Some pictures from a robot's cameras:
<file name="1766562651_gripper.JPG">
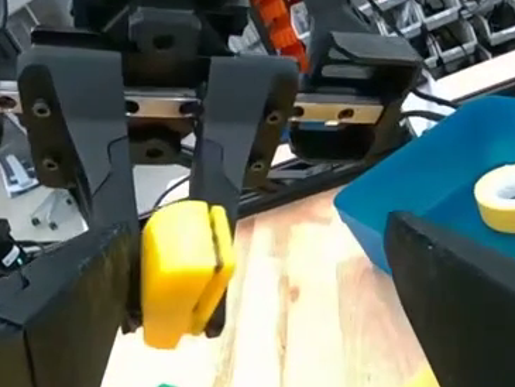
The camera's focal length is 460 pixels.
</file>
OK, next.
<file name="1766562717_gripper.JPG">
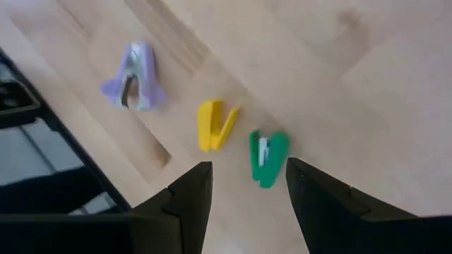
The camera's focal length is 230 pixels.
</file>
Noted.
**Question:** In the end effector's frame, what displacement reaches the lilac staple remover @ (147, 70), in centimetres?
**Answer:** Move 7.3 centimetres left, 3.5 centimetres up and 8.8 centimetres forward.

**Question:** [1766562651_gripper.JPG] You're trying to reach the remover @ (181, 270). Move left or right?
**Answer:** Left, I think.

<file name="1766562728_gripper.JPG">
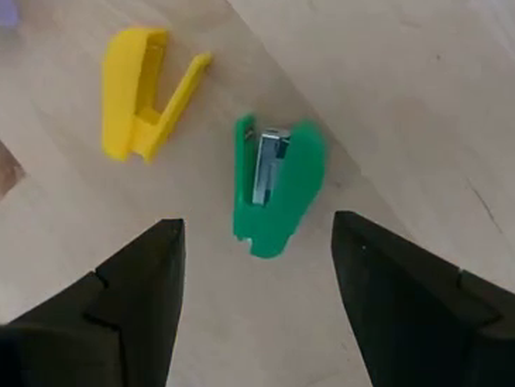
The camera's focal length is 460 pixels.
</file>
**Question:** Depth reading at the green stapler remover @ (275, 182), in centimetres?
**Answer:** The camera is 12.8 centimetres from the green stapler remover @ (275, 182).

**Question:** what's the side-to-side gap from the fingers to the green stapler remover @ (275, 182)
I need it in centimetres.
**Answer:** Probably 0.7 centimetres right.

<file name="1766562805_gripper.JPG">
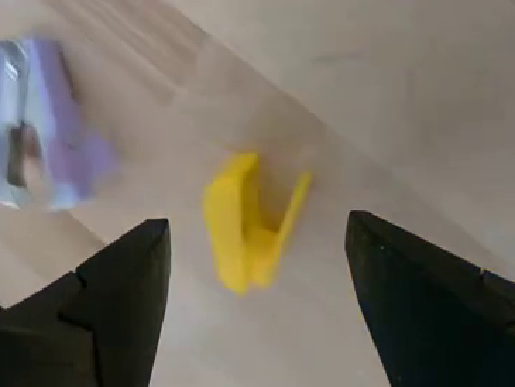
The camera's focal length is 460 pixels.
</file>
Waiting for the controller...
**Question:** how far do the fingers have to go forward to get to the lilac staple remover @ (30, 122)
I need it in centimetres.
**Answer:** Around 3.9 centimetres to go.

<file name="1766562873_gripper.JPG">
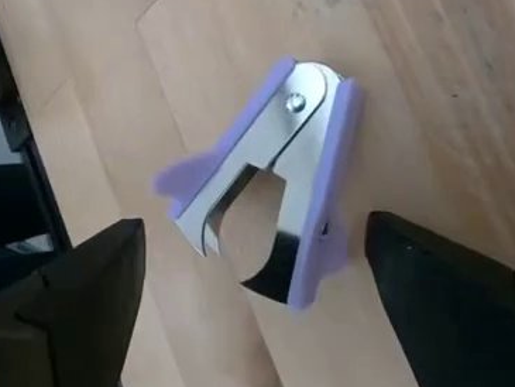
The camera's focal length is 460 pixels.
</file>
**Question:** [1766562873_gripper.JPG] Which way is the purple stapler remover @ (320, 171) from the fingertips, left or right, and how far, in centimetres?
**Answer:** It's 1.2 centimetres right.

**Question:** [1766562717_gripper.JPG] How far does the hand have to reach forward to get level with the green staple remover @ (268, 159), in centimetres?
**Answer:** 4.2 centimetres along the approach axis.

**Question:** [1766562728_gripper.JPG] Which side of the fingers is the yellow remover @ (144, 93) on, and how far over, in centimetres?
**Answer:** Looks like 3.1 centimetres left.

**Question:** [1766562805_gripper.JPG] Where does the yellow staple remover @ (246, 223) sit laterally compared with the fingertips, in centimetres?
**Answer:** Roughly 0.2 centimetres left.

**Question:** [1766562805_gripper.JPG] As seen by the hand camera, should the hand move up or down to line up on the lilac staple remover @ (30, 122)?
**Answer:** Up, in the image.

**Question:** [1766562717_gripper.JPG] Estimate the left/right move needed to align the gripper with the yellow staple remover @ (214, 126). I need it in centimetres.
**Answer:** 2.0 centimetres left or so.

